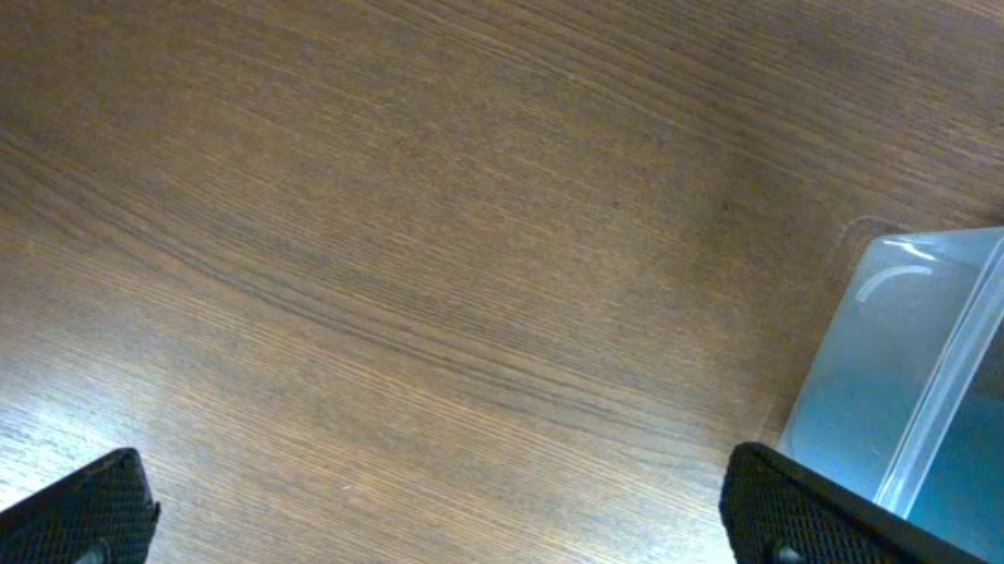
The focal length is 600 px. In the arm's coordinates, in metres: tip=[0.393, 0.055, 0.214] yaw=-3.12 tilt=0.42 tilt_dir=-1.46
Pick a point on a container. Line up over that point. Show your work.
Container: at (910, 419)
Where the gripper would land: (457, 313)
Offset right in the image ≈ 0.161 m
Offset up in the image ≈ -0.022 m
Image right, in the arm's axes = (cos(yaw), sin(yaw)) = (cos(-3.12), sin(-3.12)) = (-1.000, -0.022)
Image up, in the arm's axes = (-sin(yaw), cos(yaw)) = (0.022, -1.000)
Move = offset right * image right + offset up * image up = 0.161 * (-1.000, -0.022) + (-0.022) * (0.022, -1.000) = (-0.161, 0.018) m
Target = tip + move = (0.393, 0.055) + (-0.161, 0.018) = (0.232, 0.073) m
Distance to move = sqrt((-0.161)^2 + 0.018^2) = 0.162 m
Already lined up (within 0.02 m)? 0.162 >= 0.02, so no
